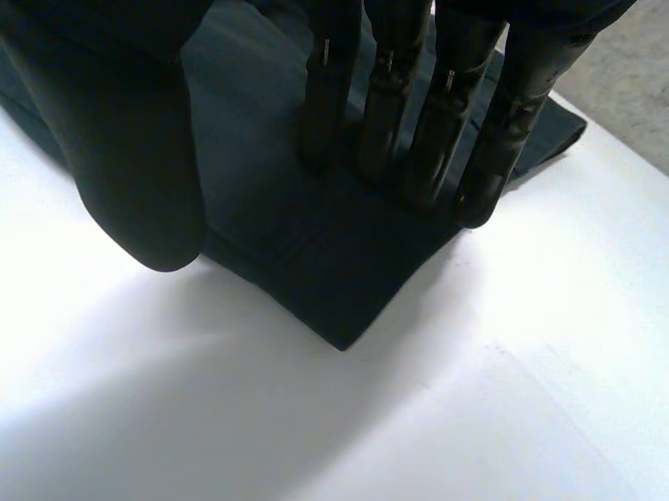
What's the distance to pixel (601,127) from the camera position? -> 23.3in from the camera.
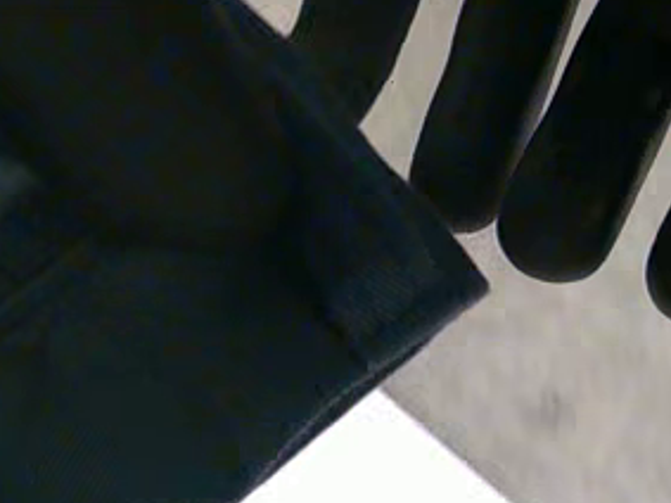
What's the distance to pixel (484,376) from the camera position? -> 25.3in from the camera.
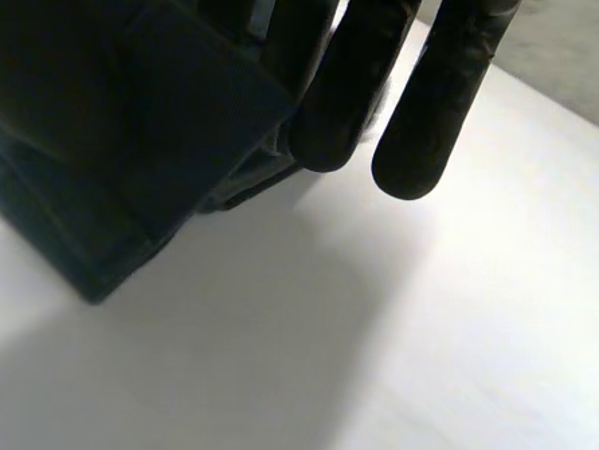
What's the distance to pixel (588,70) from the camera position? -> 22.4in from the camera.
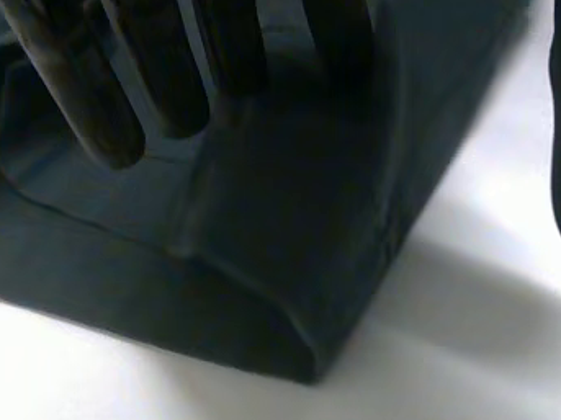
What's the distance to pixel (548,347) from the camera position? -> 8.6in from the camera.
